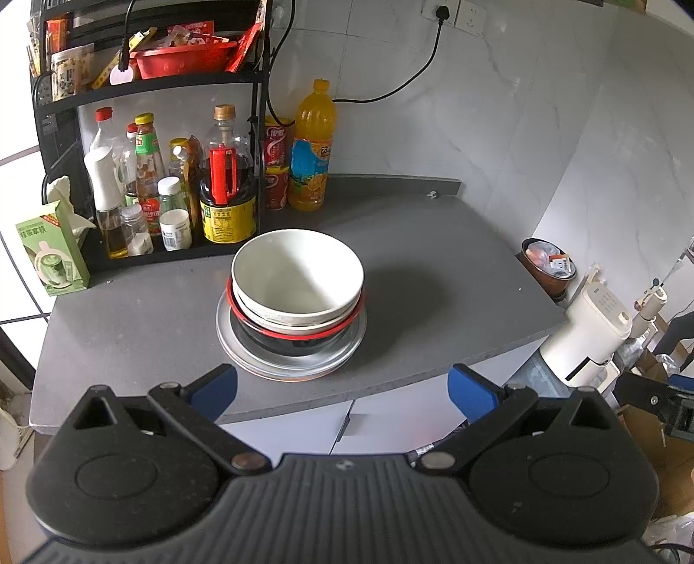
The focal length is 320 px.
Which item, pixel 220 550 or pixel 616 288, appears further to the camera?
pixel 616 288

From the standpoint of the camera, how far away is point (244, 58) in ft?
1.171

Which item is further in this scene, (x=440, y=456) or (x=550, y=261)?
(x=550, y=261)

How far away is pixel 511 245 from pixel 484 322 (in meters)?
0.846

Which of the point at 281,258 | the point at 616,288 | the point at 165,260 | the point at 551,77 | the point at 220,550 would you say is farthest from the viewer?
the point at 616,288

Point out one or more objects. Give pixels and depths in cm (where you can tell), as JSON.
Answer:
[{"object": "grey counter", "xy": [434, 269], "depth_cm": 62.2}, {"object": "black rack", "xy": [148, 87], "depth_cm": 33.2}, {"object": "green carton", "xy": [54, 252]}, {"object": "white bowl", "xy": [297, 273], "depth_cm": 43.2}, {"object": "orange juice bottle", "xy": [311, 148], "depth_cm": 58.5}]

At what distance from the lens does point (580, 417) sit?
0.248 ft

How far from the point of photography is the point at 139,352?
386mm

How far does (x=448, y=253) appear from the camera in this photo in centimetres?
67.5

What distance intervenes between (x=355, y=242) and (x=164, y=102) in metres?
0.481

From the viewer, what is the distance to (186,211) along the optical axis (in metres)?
0.507

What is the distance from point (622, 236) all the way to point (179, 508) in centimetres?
128.4

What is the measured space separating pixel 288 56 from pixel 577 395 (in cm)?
67.3

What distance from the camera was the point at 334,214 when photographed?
702 millimetres

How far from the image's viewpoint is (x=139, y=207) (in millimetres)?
455

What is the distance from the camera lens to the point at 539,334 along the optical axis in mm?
562

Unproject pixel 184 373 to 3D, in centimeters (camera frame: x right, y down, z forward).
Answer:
(-21.2, 11.2, 38.3)

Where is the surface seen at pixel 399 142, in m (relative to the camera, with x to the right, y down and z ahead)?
(0.133, -0.358, 0.734)
